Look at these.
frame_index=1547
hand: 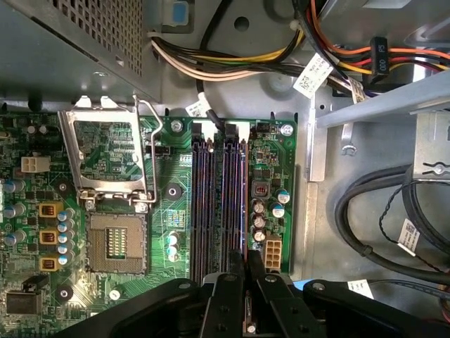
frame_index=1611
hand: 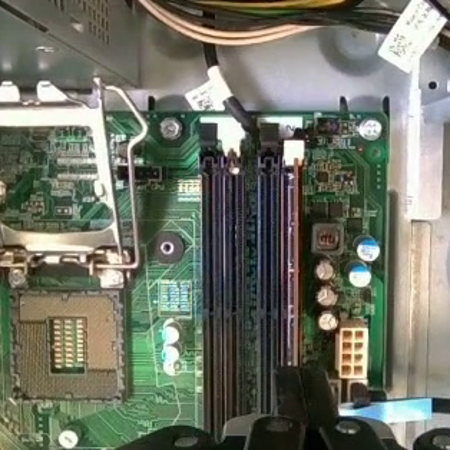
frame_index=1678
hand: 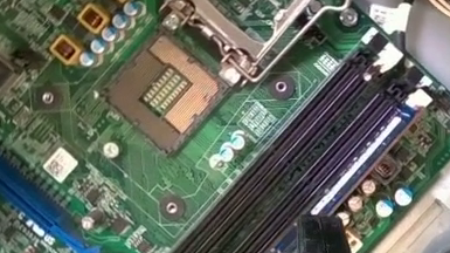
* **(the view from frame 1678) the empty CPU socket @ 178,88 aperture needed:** 41 millimeters
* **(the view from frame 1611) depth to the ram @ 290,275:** 198 millimeters
